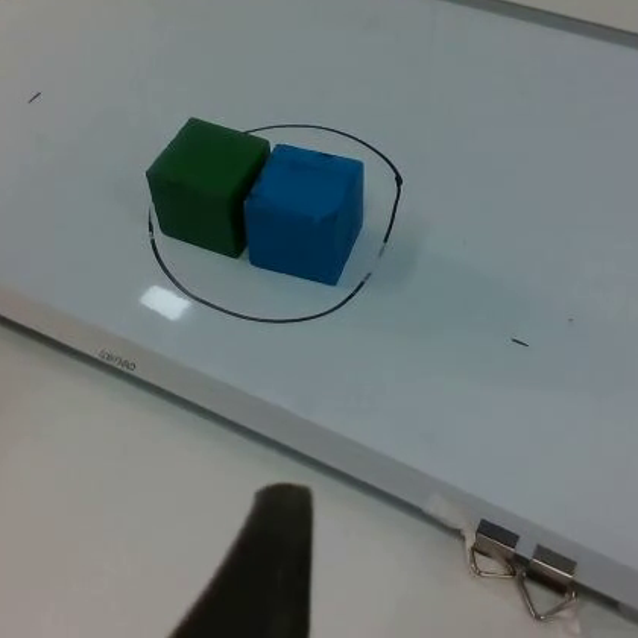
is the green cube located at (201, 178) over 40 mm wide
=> Yes
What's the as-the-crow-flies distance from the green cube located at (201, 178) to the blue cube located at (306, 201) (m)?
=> 0.060 m
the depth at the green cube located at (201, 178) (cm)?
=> 48.6 cm
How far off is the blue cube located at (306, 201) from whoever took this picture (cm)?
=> 46.6 cm
